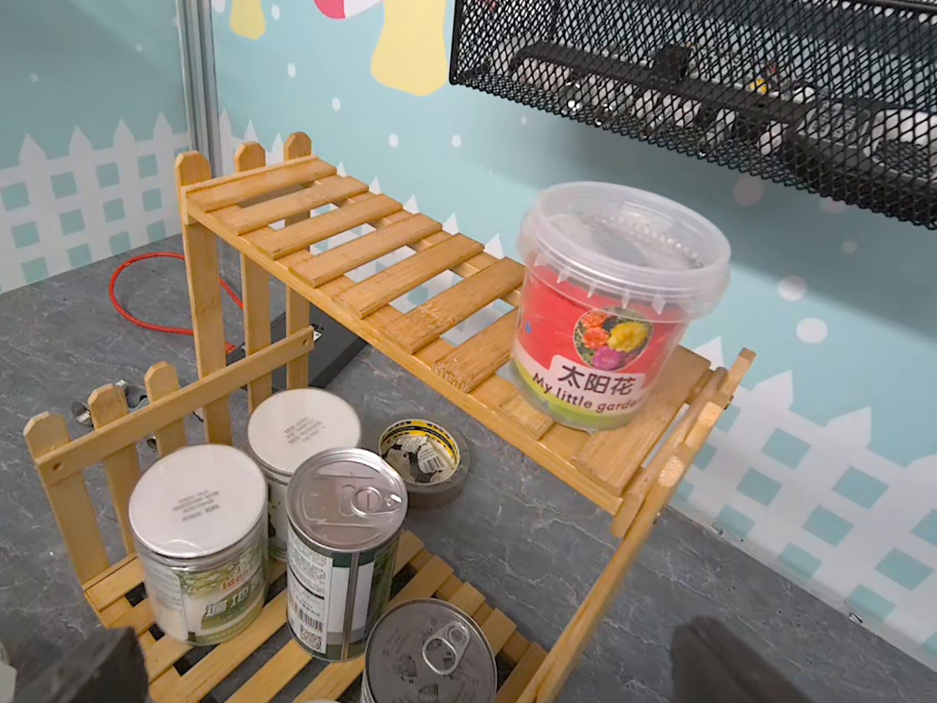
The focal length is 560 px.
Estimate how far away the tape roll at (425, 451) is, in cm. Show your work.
Actual span ~ 10.0 cm
Opposite edges: (405, 418), (453, 500)
Apparent span = sqrt((453 - 405)**2 + (500 - 418)**2) = 95 px
Depth = focal length * actual span / apparent span = 560 * 10.0 / 95 = 58.9 cm
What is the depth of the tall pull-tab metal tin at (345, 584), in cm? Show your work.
Actual span ~ 13.7 cm
Opposite edges: (345, 448), (345, 659)
Apparent span = 659 - 448 = 211 px
Depth = focal length * actual span / apparent span = 560 * 13.7 / 211 = 36.4 cm
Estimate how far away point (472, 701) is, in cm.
30.9
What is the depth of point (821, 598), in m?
0.530
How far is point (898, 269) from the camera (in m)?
0.429
